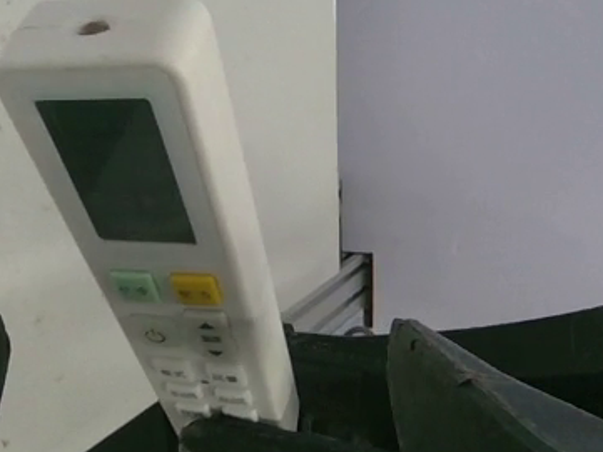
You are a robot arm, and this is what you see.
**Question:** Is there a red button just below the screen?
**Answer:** No, those buttons are green and yellow.

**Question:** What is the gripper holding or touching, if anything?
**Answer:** A white remote control

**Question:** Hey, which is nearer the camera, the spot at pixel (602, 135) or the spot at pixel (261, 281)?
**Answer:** Should be the spot at pixel (261, 281).

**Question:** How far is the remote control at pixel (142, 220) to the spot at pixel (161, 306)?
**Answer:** About 28 mm apart.

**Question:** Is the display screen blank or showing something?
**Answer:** The display screen is blank.

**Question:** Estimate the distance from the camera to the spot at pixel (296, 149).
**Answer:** I'd say 674 mm.

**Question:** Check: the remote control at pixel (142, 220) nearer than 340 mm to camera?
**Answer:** Yes.

